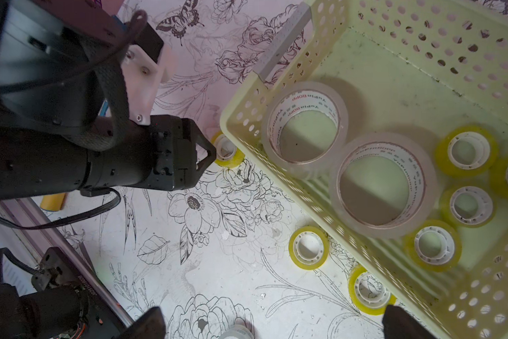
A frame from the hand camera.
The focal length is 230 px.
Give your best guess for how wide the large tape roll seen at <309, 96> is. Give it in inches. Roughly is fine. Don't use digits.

four inches

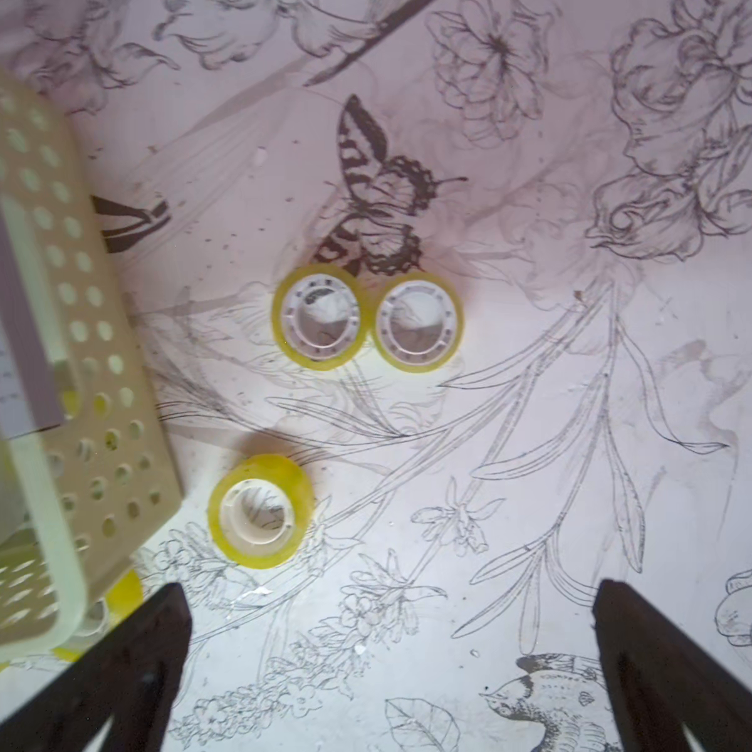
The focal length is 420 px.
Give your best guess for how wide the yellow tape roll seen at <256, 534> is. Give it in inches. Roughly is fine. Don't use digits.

two inches

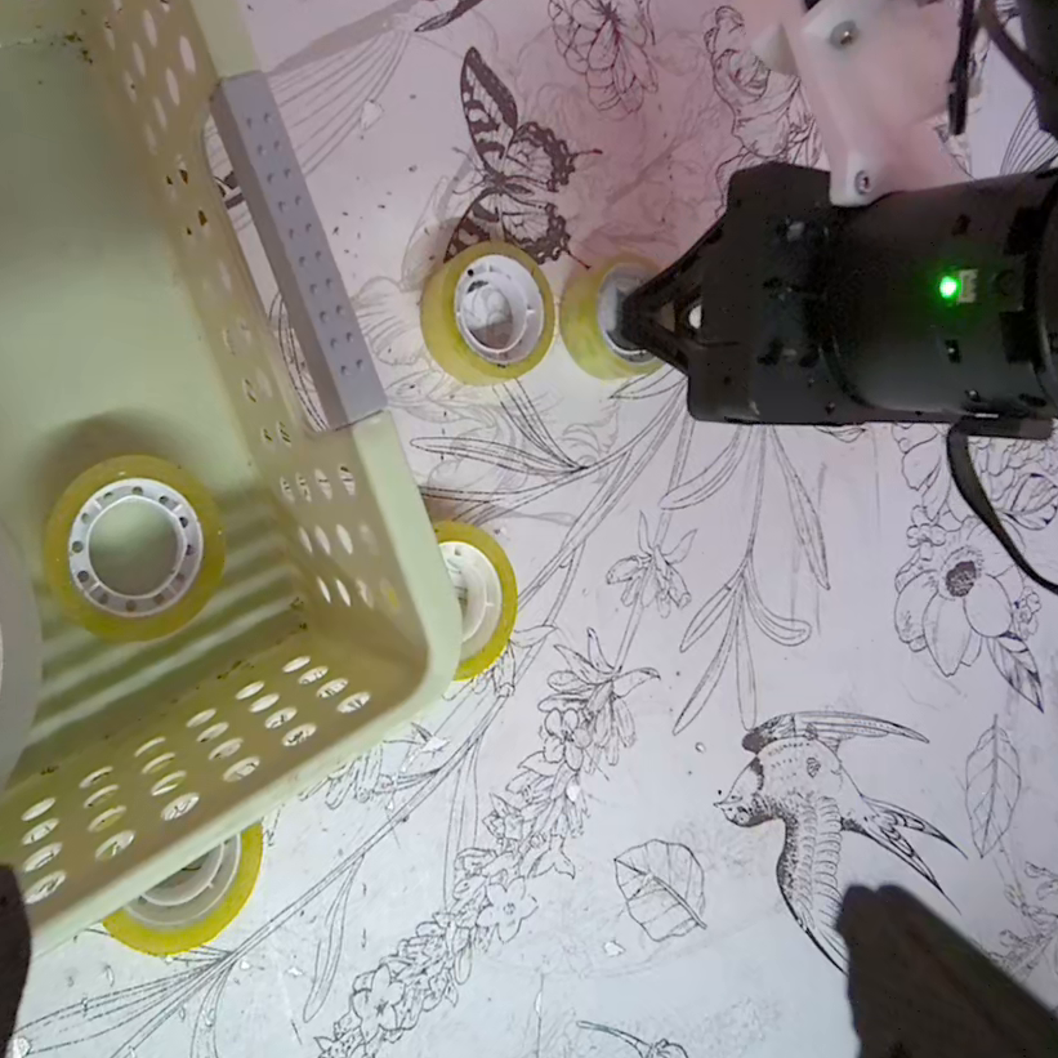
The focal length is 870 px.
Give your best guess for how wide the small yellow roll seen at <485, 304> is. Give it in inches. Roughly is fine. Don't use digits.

two inches

